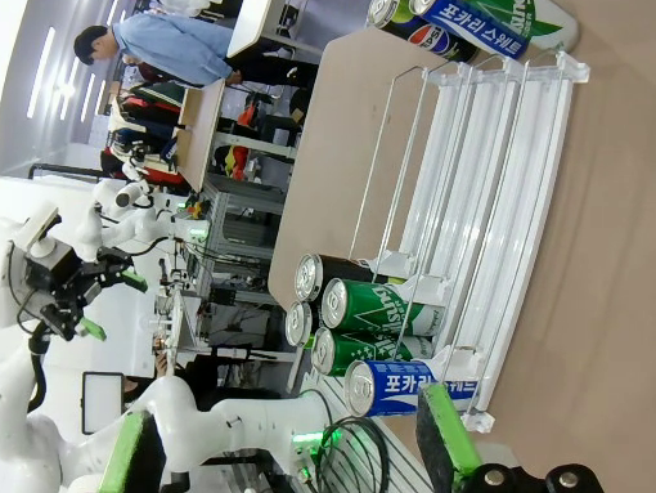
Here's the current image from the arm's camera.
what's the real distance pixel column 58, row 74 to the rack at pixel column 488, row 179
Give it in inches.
~241.3 inches
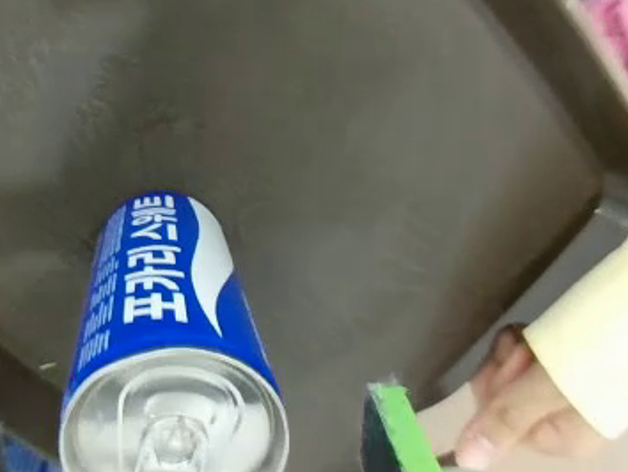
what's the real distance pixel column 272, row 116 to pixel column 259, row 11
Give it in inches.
~1.7 inches
